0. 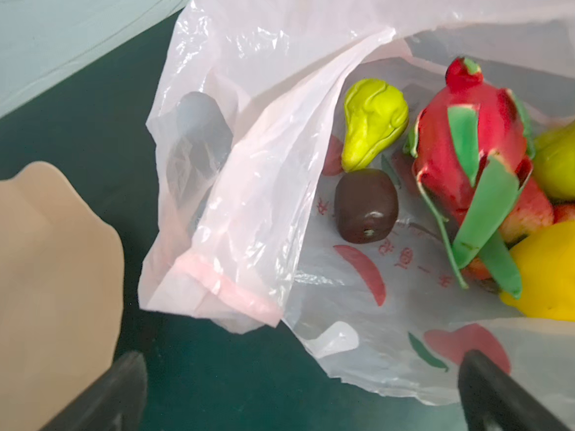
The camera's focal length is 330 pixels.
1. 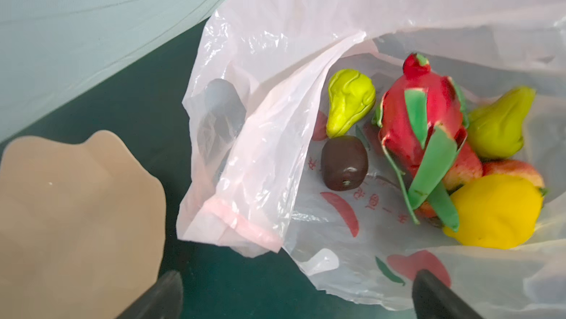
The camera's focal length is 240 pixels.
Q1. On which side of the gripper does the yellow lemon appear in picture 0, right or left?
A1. right

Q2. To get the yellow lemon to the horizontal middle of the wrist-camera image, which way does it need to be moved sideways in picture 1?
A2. left

